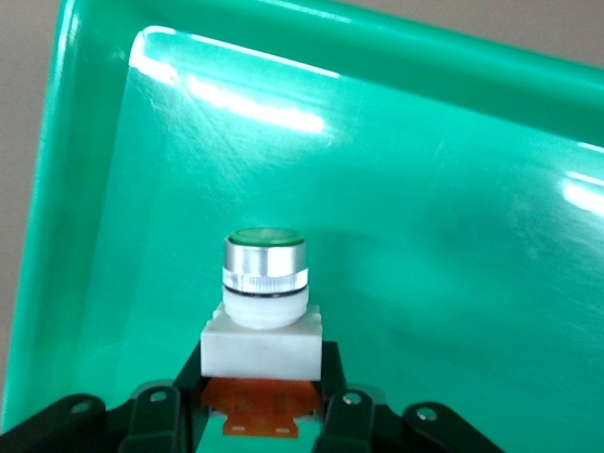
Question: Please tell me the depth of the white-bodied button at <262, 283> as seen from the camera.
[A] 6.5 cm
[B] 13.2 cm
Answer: B

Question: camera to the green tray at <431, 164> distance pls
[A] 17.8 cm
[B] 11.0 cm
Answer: A

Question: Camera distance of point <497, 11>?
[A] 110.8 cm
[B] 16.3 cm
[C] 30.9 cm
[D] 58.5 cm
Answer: B

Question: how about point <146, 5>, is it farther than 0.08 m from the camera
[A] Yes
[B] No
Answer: A

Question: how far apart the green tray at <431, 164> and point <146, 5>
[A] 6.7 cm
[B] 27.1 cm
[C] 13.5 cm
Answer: C

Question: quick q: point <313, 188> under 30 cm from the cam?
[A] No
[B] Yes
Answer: B

